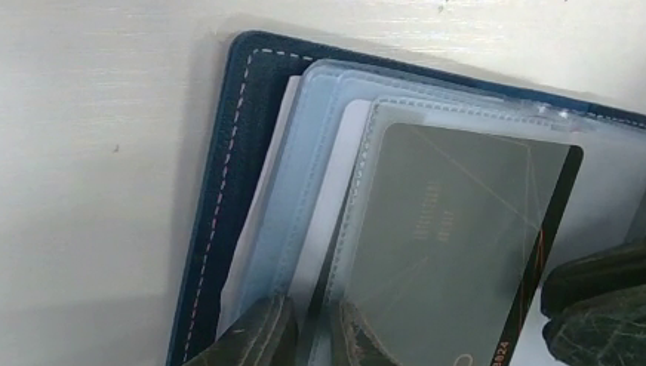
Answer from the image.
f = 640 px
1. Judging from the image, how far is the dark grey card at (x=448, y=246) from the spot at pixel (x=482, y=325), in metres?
~0.030 metres
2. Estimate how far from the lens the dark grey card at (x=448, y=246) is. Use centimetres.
The camera is 16.1 centimetres from the dark grey card at (x=448, y=246).
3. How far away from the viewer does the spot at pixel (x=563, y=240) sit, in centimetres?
Maybe 17.9 centimetres.
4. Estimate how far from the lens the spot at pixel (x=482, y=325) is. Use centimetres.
17.6 centimetres or so.
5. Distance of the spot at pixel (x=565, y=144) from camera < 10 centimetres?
no
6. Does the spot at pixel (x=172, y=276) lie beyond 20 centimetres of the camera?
no
